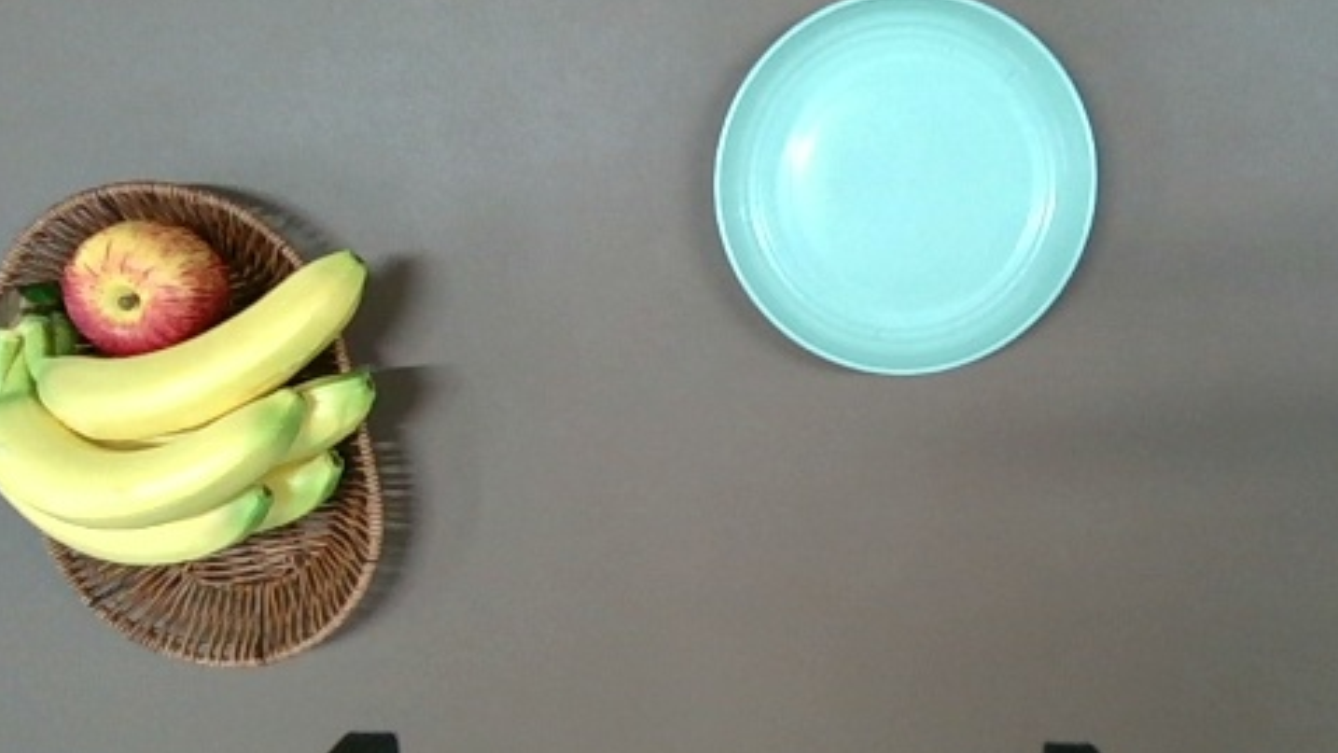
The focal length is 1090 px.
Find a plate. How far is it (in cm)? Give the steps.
Position in the image: (908, 158)
Endpoints: (715, 181), (1095, 181)
Span in pixels = 1095 − 715 = 380 px
True span ≈ 19.9 cm
Distance from the camera = focal length × true span ÷ span in pixels = 1090 × 19.9 ÷ 380 = 57.1 cm
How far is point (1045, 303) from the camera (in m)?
0.576
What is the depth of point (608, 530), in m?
0.635
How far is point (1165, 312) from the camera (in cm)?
59.8
